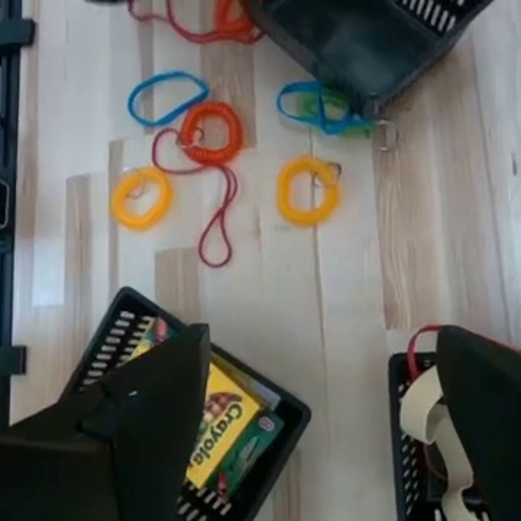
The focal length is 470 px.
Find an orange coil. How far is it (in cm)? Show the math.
Location: (210, 109)
Opposite edges: (210, 102), (210, 165)
Size in the image = 165 - 102 = 63 px
Real size ≈ 5.3 cm
Depth = focal length · real size / size in the image = 470 · 5.3 / 63 = 39.5 cm
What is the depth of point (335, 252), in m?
0.340
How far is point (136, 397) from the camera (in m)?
0.070
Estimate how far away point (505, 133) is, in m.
0.319
